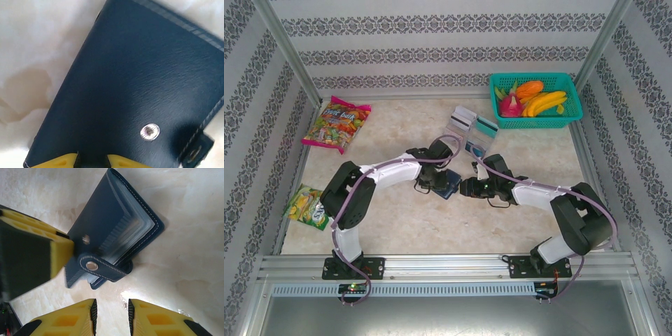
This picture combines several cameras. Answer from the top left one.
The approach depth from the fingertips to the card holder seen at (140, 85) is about 1.0 cm.
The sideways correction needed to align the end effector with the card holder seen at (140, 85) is 2.2 cm right.
